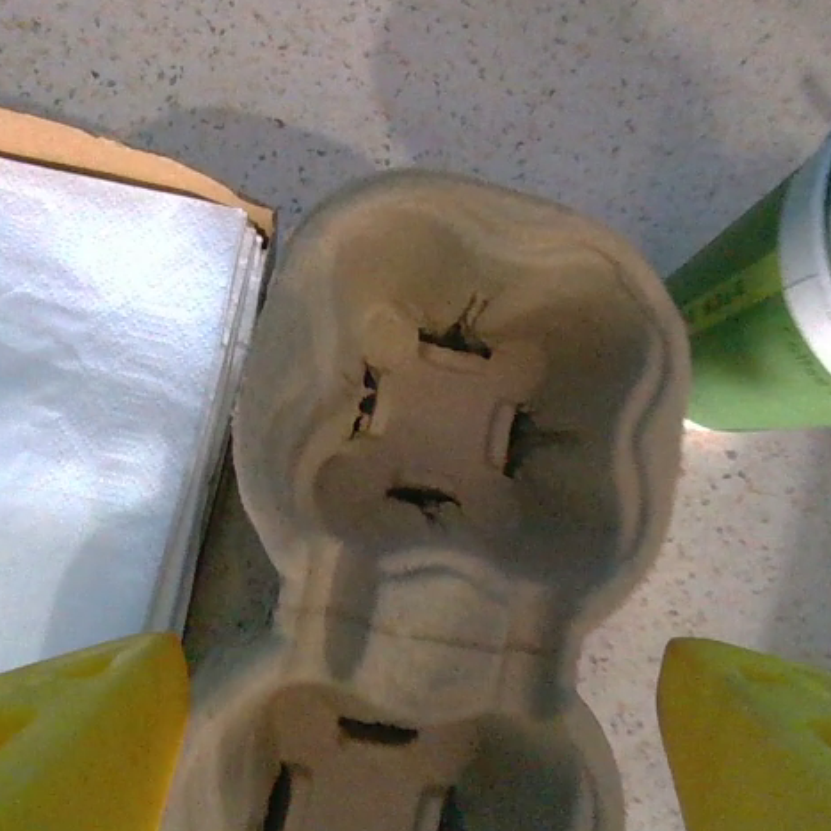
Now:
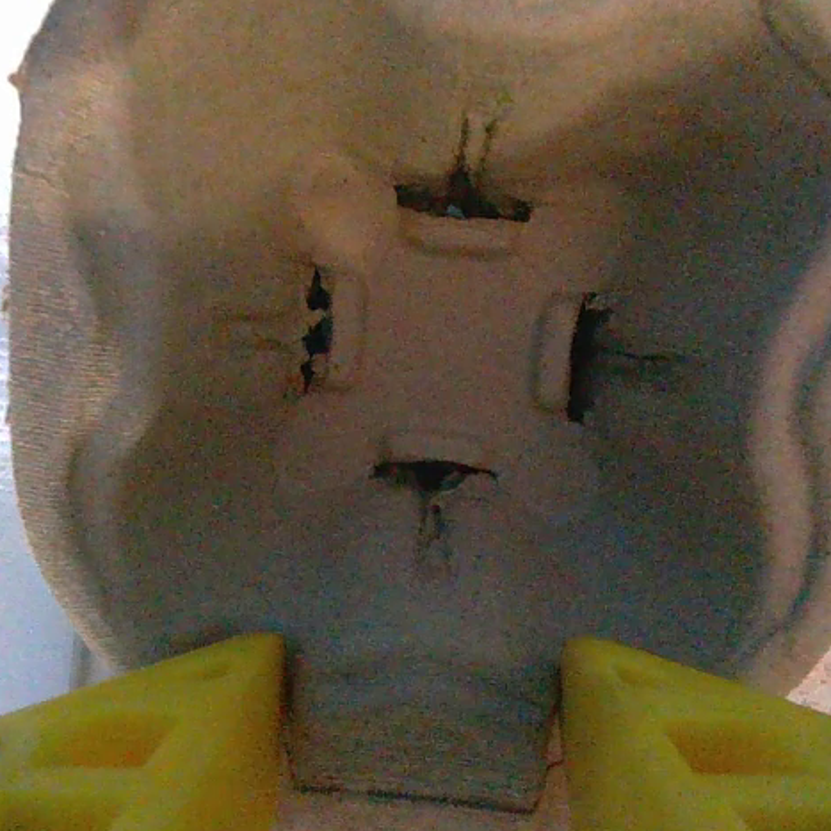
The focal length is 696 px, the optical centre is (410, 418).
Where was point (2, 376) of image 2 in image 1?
[126, 457]
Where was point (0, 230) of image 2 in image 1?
[147, 366]
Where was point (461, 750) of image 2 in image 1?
[436, 680]
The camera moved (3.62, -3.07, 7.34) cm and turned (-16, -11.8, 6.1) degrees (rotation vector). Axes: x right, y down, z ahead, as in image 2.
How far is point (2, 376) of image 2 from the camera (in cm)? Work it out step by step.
Same point in image 1: (126, 457)
Lens distortion: small
Corrected for the turn = (126, 457) rotated by (16, 11.8, -6.1) degrees = (275, 285)
Disparity in x = 275 - 2 = 273 px
Pixels from centre = 275 - 410 = -135 px
Depth = (focal length * move right - pixels from centre * move ahead) / disparity = (696 * 3.62 - (-135) * 7.34) / 273 = (2519.52 - (-990.9)) / 273 = 3510.42 / 273 = 12.9 cm
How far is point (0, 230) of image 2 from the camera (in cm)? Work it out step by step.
Same point in image 1: (147, 366)
Lens distortion: small
Corrected for the turn = (147, 366) rotated by (16, 11.8, -6.1) degrees = (277, 191)
Disparity in x = 277 - 0 = 277 px
Pixels from centre = 277 - 410 = -133 px
Depth = (focal length * move right - pixels from centre * move ahead) / disparity = (696 * 3.62 - (-133) * 7.34) / 277 = (2519.52 - (-976.22)) / 277 = 3495.74 / 277 = 12.6 cm
